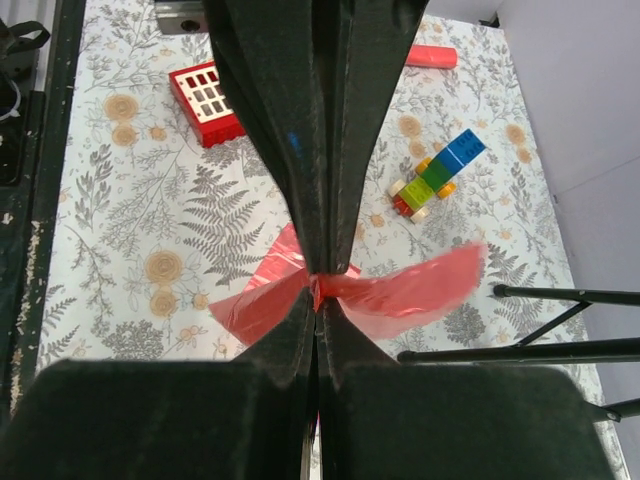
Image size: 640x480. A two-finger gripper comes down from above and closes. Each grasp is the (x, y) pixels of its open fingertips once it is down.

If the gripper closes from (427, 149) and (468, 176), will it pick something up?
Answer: Yes

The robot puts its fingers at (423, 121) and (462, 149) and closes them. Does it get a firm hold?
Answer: No

